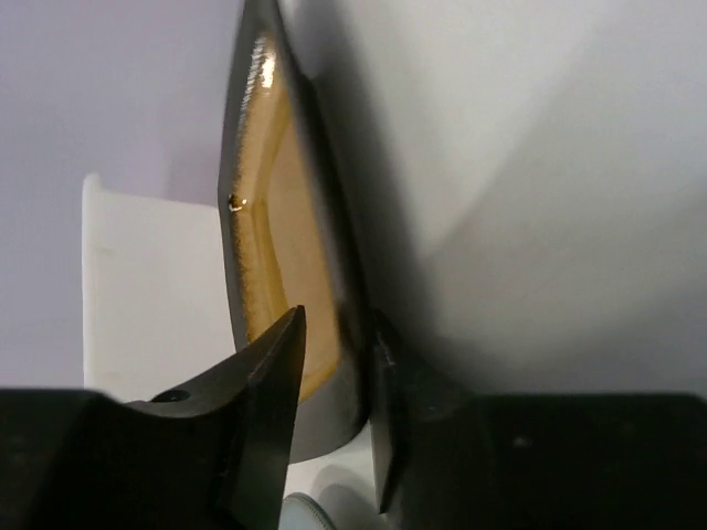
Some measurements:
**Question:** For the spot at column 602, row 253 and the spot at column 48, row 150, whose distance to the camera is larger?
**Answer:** the spot at column 48, row 150

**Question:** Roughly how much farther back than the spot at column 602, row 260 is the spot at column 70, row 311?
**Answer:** 585 millimeters

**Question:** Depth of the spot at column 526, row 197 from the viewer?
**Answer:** 88 millimeters

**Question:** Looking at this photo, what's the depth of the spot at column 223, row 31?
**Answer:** 358 millimeters

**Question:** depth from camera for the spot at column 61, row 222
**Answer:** 493 millimeters

